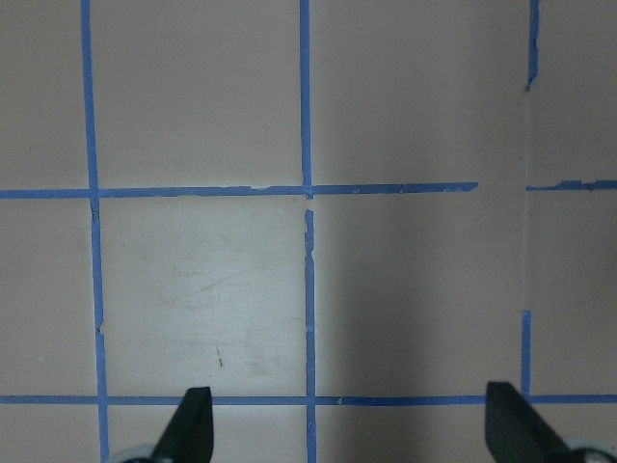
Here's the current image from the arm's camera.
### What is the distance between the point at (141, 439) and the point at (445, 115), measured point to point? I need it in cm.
50.5 centimeters

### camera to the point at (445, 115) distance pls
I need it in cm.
48.5 centimeters

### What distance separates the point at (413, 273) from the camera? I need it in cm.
49.8 centimeters

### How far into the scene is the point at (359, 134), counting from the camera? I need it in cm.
48.9 centimeters

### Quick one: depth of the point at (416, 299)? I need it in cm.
50.0 centimeters

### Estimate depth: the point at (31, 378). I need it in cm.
51.9 centimeters

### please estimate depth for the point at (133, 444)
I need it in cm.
52.1 centimeters

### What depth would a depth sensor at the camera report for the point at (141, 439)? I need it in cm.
52.0 centimeters

